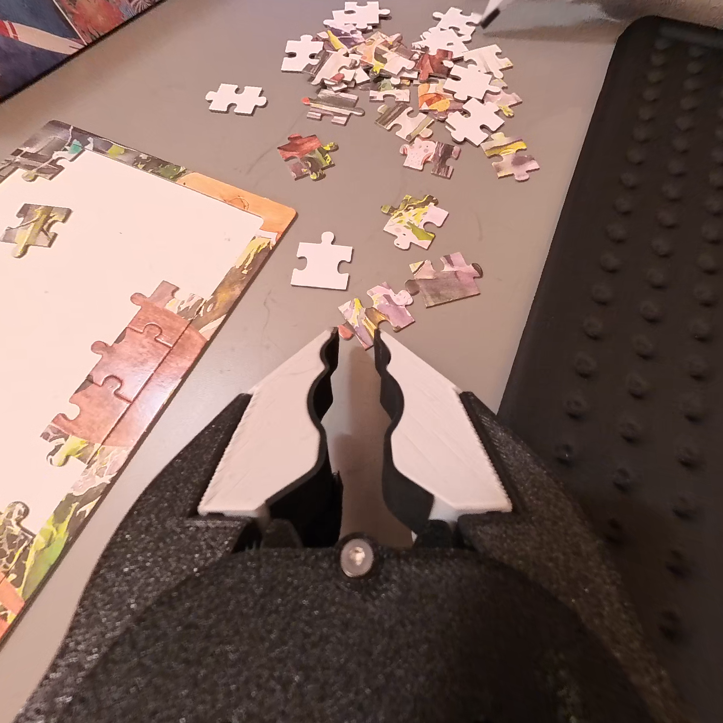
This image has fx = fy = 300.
Depth check: which is nearer the camera, the spot at pixel <490, 582> or the spot at pixel <59, 38>?
spot at pixel <490, 582>
From this vantage point, how far off is the spot at pixel <489, 598> in centimetres? Digits only.
4.7
how far the spot at pixel <630, 287> from the spot at pixel <489, 598>
(in centimetres) Digits only.
18.1
